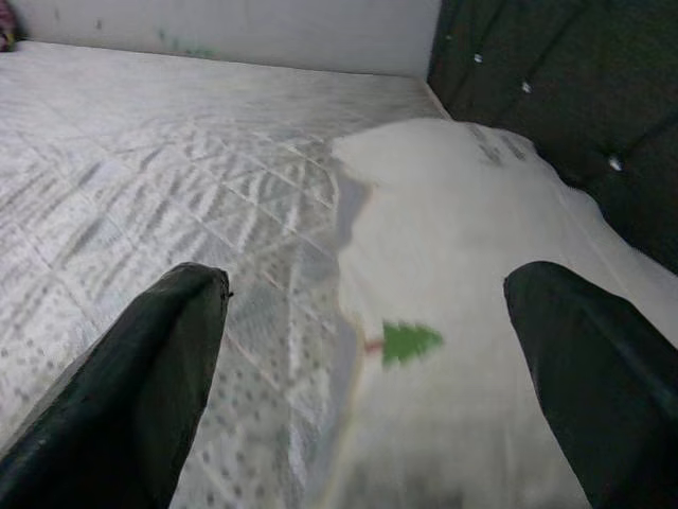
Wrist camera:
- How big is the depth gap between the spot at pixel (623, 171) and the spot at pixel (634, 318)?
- The gap is 16.7in.
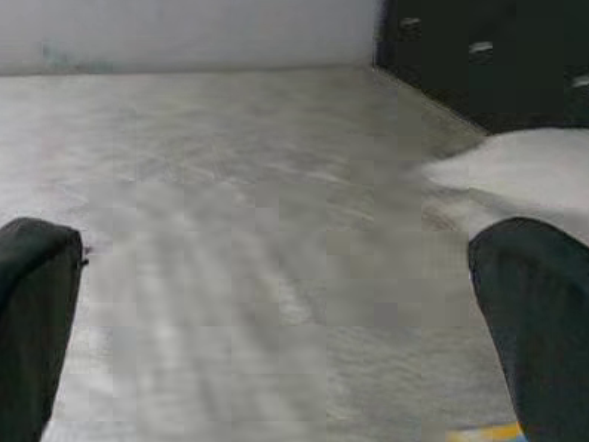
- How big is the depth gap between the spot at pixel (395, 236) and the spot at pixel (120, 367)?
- The gap is 10.7in.
